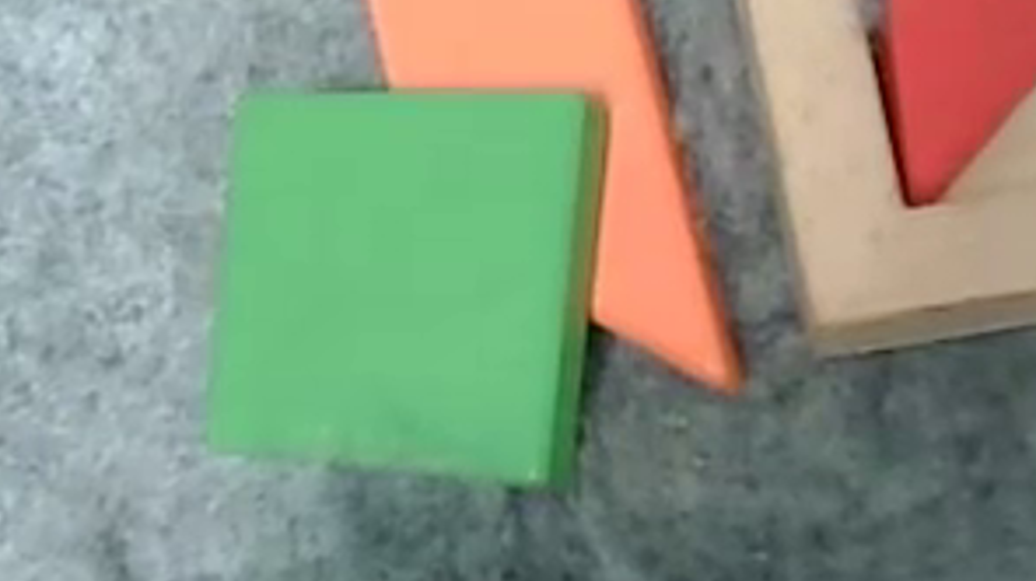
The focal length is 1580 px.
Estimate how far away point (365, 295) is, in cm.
14.4
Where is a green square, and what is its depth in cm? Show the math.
Pixel: (411, 229)
Edges: (385, 465), (424, 93)
Apparent size = √((424 − 385)² + (465 − 93)²) = 374 px
Physical size ≈ 3.5 cm
Distance from the camera = focal length × physical size / apparent size = 1580 × 3.5 / 374 = 14.8 cm
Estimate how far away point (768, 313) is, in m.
0.146
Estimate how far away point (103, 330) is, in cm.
16.1
